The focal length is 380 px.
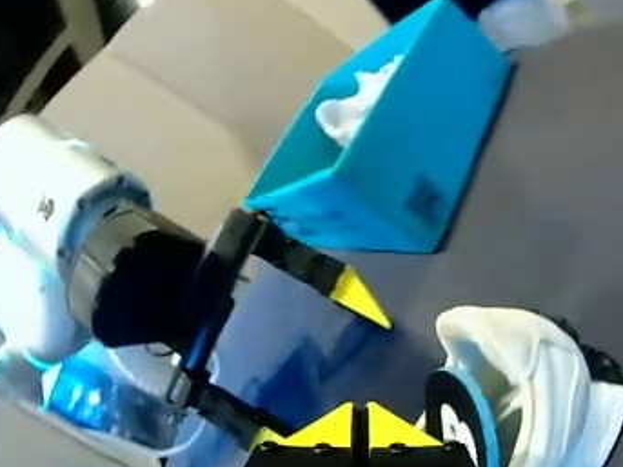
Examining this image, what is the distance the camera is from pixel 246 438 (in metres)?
0.199

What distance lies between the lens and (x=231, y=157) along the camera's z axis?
6.236ft

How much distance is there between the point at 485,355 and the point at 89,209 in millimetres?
243

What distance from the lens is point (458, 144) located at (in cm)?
39.3

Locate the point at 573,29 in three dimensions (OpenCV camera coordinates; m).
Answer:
(0.329, -0.281, 0.365)

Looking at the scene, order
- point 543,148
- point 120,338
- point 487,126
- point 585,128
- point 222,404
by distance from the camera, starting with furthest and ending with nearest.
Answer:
1. point 487,126
2. point 543,148
3. point 585,128
4. point 222,404
5. point 120,338

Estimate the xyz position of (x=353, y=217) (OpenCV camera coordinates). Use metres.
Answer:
(0.045, -0.018, 0.409)

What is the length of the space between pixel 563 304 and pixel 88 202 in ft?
1.085

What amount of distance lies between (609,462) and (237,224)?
0.258 m

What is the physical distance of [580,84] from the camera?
0.311m

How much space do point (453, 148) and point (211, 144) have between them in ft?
5.448

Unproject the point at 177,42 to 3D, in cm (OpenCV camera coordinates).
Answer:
(-75.9, -104.5, 182.4)

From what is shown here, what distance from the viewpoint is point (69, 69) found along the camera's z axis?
4025mm

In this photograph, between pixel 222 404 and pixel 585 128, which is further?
pixel 585 128

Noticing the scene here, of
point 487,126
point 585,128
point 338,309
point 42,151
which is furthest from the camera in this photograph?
point 338,309

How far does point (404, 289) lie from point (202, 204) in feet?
5.011

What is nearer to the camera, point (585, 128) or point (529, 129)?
point (585, 128)

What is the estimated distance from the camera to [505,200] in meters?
0.330

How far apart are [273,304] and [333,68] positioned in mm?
1810

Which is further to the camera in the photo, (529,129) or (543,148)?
(529,129)

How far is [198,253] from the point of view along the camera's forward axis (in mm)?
218

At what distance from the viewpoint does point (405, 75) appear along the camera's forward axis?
0.364 metres

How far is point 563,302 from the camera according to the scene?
22.4cm
